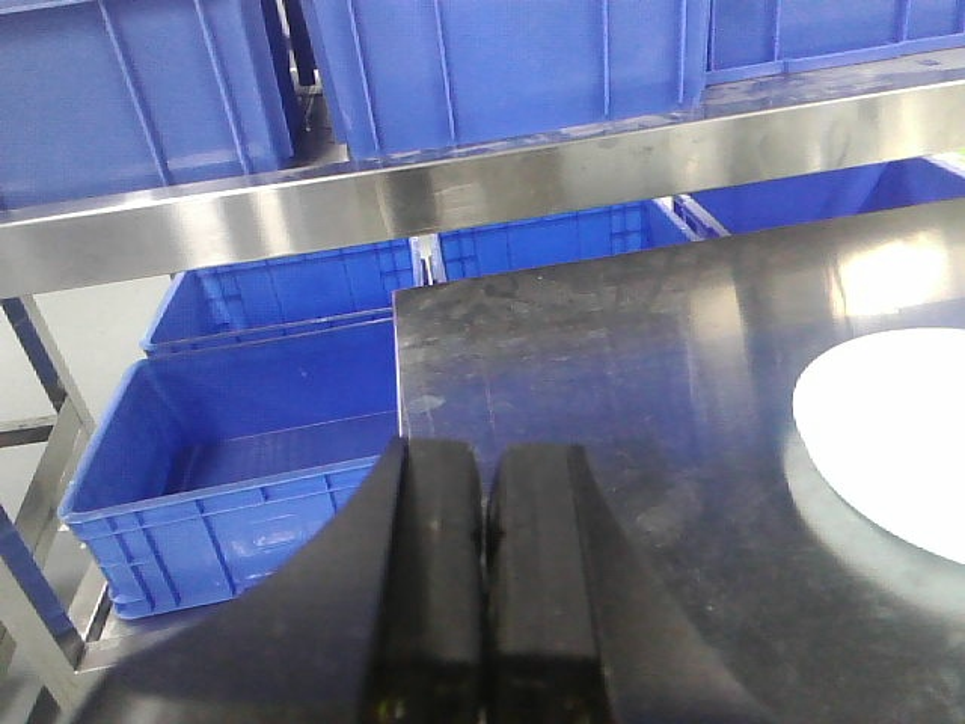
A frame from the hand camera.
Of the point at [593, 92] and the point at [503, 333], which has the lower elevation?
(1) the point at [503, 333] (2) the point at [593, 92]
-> 1
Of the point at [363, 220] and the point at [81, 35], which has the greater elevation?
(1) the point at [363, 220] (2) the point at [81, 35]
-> 2
